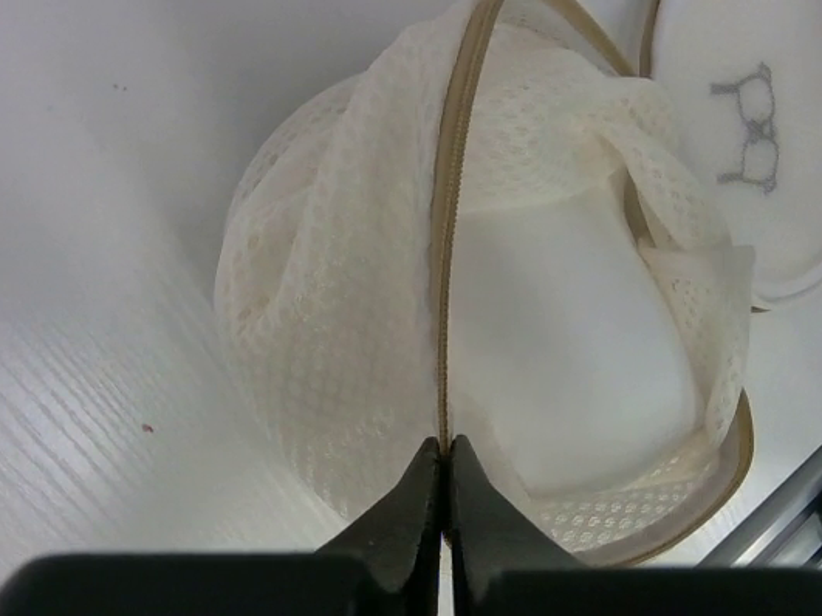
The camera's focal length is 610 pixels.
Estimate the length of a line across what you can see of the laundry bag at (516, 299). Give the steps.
True size ≈ 15.2 cm
Endpoints: (271, 435), (707, 194)
Size in the image = sqrt((707 - 271)^2 + (435 - 194)^2) = 498 px
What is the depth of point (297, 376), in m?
0.163
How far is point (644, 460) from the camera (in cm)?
19.5
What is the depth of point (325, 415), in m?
0.165
